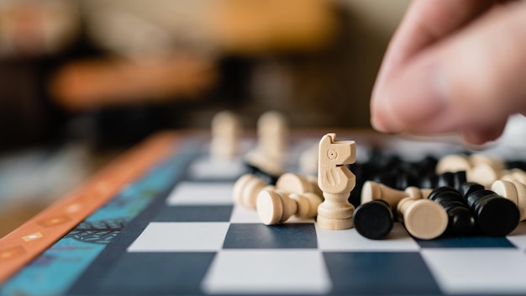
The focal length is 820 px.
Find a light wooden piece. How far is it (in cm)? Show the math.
Position in the image: (335, 182)
Edges: (335, 134), (335, 229)
Span in pixels = 229 - 134 = 95 px
Actual span ≈ 3.0 cm
Distance from the camera = focal length × actual span / span in pixels = 820 × 3.0 / 95 = 25.9 cm
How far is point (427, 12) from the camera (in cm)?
26.7
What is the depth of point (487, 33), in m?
0.198
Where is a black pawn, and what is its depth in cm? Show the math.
Position in the image: (493, 212)
Edges: (469, 193), (513, 229)
Span in pixels = √((513 - 469)² + (229 - 193)²) = 57 px
Actual span ≈ 1.7 cm
Distance from the camera = focal length × actual span / span in pixels = 820 × 1.7 / 57 = 24.5 cm
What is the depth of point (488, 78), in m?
0.195
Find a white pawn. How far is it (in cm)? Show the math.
Position in the image: (286, 205)
Edges: (256, 207), (320, 203)
Span in pixels = √((320 - 256)² + (207 - 203)²) = 64 px
Actual span ≈ 2.1 cm
Distance from the camera = focal length × actual span / span in pixels = 820 × 2.1 / 64 = 26.9 cm
